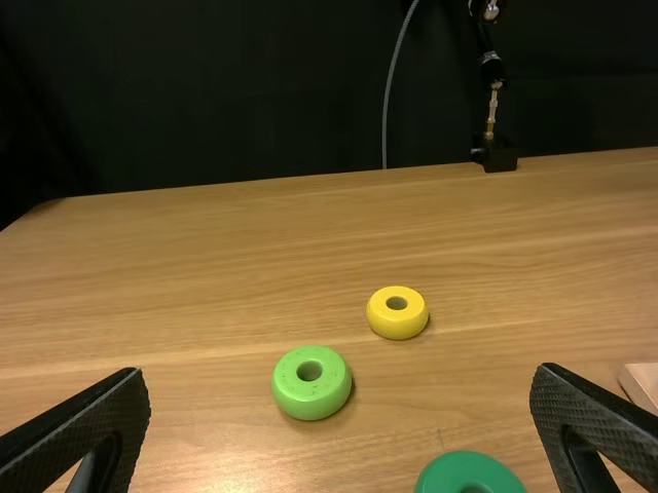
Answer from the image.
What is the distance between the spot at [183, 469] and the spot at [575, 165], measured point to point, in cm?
roughly 61.3 cm
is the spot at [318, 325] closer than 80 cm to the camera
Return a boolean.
true
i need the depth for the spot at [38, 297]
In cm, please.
roughly 38.6 cm
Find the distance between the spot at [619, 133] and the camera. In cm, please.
roughly 71.3 cm
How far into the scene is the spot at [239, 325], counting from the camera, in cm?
roughly 33.5 cm
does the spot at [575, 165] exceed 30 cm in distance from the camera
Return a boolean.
true
